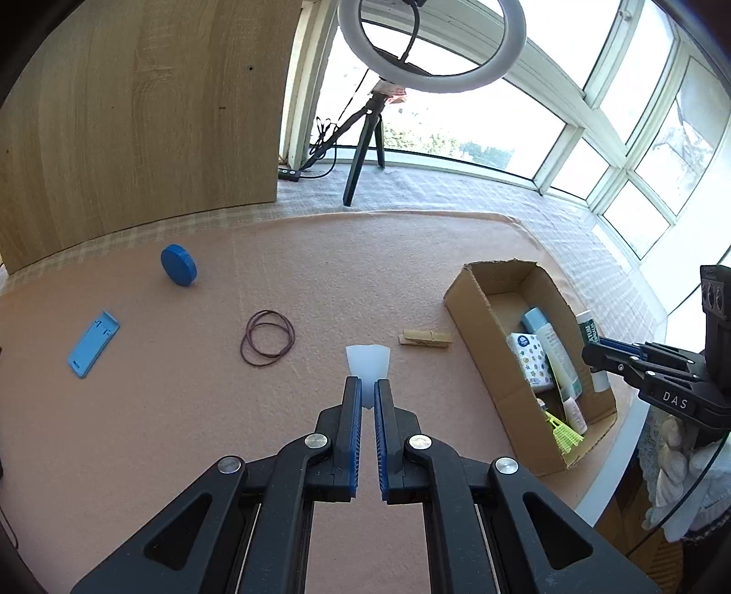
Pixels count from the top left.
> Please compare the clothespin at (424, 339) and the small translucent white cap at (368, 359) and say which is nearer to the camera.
The small translucent white cap
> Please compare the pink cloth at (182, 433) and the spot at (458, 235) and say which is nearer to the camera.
The pink cloth at (182, 433)
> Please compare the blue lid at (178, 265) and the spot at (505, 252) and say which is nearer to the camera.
The blue lid at (178, 265)
